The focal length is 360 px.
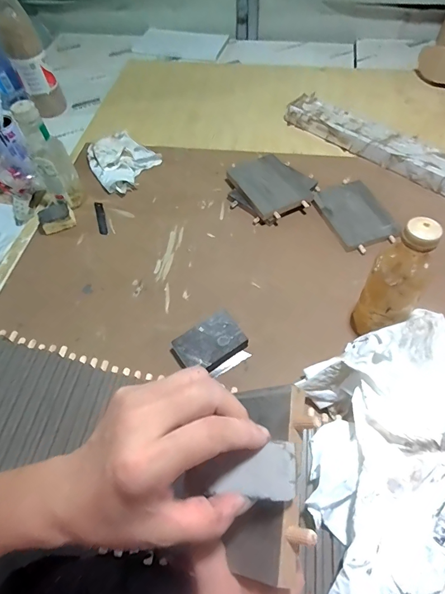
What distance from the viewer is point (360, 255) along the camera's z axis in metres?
0.65

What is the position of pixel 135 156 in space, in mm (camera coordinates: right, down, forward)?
(-196, -317, 805)

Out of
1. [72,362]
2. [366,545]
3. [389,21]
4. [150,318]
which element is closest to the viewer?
[366,545]

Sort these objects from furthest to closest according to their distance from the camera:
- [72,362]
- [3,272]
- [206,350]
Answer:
[3,272]
[206,350]
[72,362]

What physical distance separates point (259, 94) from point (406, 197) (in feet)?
1.60

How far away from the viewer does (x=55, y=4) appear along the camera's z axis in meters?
1.10

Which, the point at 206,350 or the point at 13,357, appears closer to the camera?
the point at 13,357

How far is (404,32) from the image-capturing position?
1132 mm

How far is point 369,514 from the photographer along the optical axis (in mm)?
316

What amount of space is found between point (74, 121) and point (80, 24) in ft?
1.50

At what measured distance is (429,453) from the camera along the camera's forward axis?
1.146 feet

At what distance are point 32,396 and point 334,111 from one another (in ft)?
2.81

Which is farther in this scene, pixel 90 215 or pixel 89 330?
pixel 90 215

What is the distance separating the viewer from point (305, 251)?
2.186 ft

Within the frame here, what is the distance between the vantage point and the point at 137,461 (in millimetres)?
179

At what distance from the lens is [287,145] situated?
0.85 m

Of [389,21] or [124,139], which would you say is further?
[389,21]

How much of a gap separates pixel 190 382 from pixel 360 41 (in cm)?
134.4

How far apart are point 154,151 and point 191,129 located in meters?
0.14

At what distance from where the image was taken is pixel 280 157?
814mm

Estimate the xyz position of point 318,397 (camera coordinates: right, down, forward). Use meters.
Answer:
(0.132, 0.139, 0.492)

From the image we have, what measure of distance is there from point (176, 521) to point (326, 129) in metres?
0.87

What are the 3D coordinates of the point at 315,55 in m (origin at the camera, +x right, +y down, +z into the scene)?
(0.287, -0.749, 1.106)
